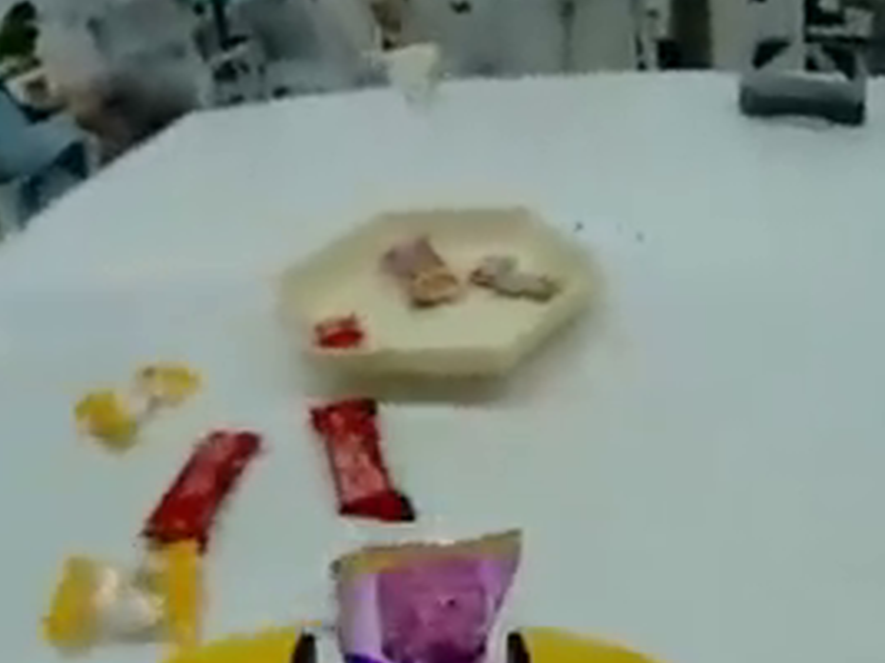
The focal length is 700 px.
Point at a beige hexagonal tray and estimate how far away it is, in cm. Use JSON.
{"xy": [323, 296], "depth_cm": 50.2}
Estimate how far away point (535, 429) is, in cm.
36.1
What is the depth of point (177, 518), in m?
0.316
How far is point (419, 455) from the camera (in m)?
0.357
